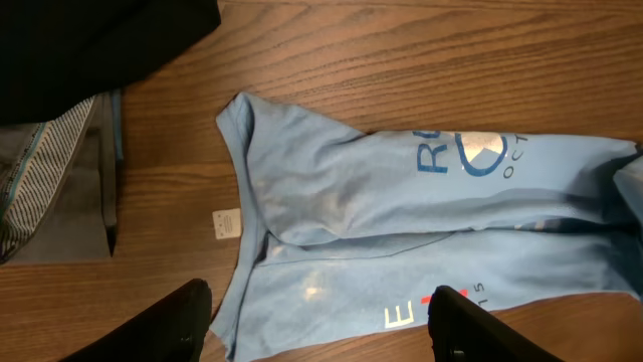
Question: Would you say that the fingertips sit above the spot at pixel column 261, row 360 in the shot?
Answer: Yes

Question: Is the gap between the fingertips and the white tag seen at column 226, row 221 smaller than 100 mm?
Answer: No

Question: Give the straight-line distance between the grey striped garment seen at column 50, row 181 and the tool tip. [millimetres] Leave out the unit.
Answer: 209

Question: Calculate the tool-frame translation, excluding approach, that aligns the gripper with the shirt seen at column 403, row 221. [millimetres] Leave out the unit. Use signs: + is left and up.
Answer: (-78, -102)

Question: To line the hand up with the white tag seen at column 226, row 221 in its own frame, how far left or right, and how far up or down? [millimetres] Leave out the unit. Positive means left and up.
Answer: (85, -87)

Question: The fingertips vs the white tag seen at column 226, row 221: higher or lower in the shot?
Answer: Lower

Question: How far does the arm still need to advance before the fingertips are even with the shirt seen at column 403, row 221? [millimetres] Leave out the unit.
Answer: 197

